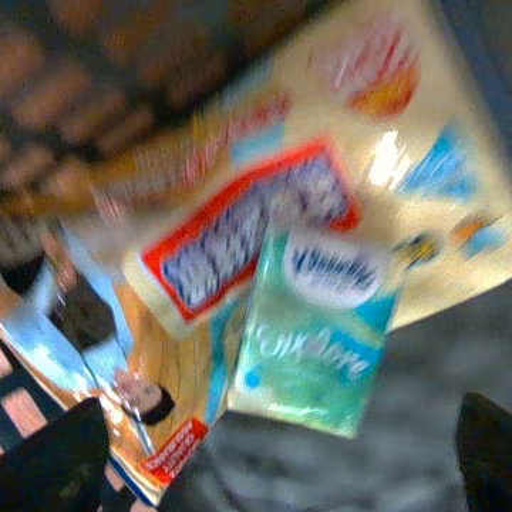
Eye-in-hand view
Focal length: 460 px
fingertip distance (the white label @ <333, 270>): 3 inches
